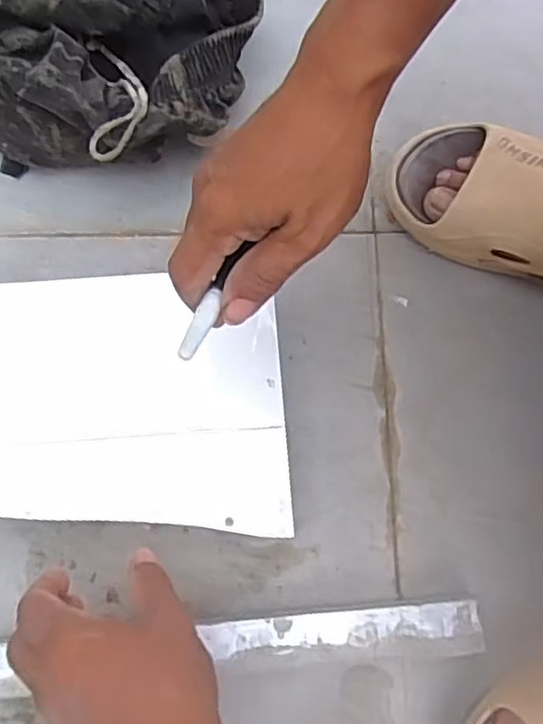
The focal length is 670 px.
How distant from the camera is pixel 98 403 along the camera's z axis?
46.3 centimetres

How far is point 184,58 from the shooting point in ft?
1.558

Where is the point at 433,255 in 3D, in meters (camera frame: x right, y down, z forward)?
(0.130, -0.089, 0.542)

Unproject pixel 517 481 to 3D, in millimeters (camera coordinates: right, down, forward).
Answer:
(185, 87, 540)

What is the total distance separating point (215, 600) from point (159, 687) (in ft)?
0.634

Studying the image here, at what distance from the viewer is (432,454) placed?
1.754ft

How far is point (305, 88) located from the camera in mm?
282

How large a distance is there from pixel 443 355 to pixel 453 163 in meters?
0.153

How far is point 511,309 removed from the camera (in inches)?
21.32

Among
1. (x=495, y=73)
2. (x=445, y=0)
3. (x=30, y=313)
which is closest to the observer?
(x=445, y=0)

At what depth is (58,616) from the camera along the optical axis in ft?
1.144

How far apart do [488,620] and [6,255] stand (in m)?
0.452

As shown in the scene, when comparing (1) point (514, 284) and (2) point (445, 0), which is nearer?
(2) point (445, 0)

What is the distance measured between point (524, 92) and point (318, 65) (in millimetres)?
374

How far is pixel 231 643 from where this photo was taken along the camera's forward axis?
19.30 inches

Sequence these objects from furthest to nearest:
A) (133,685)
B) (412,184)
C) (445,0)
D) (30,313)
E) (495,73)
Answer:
(495,73)
(412,184)
(30,313)
(133,685)
(445,0)

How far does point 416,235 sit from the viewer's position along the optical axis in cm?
52.6

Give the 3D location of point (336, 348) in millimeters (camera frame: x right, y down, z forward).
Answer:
(50, -13, 534)

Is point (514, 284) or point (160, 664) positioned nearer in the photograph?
point (160, 664)

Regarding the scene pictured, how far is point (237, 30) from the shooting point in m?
0.477

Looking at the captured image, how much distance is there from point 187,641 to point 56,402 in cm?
19.3

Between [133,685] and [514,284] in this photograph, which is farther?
[514,284]

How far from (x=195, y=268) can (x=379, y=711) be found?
1.197ft
